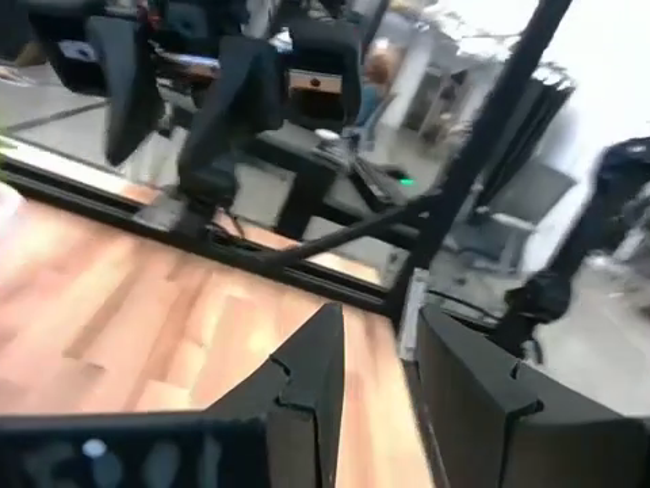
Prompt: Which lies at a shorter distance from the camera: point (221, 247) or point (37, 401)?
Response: point (37, 401)

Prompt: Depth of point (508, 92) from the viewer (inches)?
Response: 23.3in

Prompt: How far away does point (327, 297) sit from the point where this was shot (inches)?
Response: 31.1in

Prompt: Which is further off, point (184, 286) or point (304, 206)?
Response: point (304, 206)

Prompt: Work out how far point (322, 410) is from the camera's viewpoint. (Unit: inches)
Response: 2.7in

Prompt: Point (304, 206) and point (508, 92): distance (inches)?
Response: 23.2in

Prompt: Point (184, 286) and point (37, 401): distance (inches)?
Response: 10.9in

